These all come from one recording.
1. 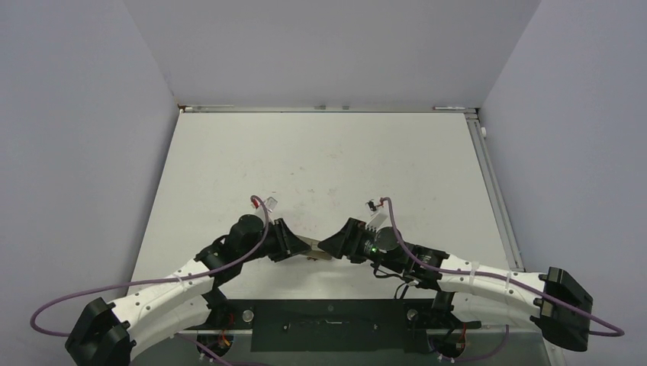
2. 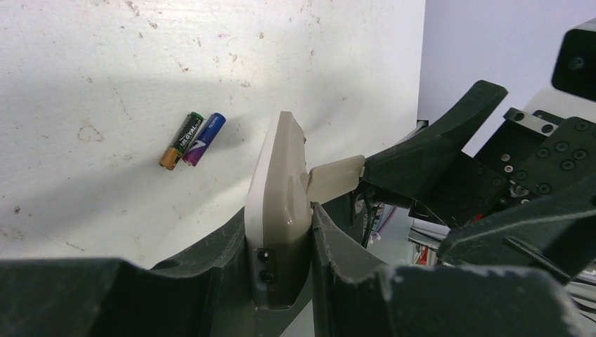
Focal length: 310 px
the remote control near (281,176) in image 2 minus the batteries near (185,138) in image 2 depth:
-9 centimeters
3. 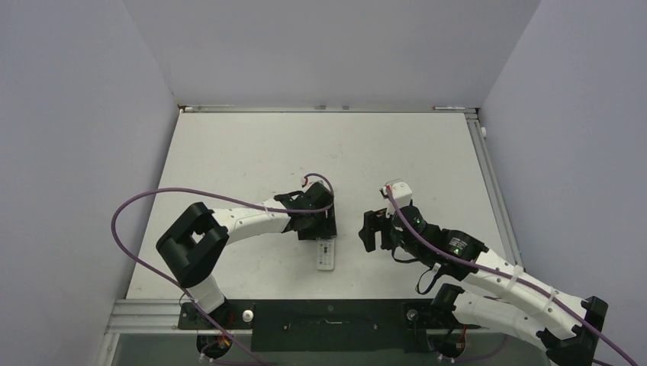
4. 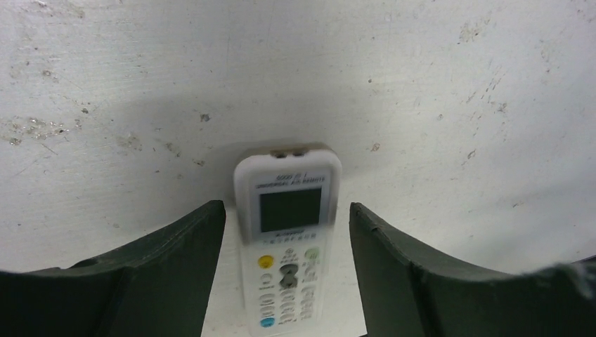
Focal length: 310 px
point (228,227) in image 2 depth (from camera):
10 centimeters
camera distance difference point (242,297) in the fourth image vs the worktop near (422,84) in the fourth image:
4 centimeters
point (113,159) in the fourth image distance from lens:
13 centimeters
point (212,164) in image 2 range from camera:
24 centimeters
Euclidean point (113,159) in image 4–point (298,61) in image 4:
9 centimeters
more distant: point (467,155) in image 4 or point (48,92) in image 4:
point (467,155) in image 4
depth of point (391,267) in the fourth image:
8 centimeters
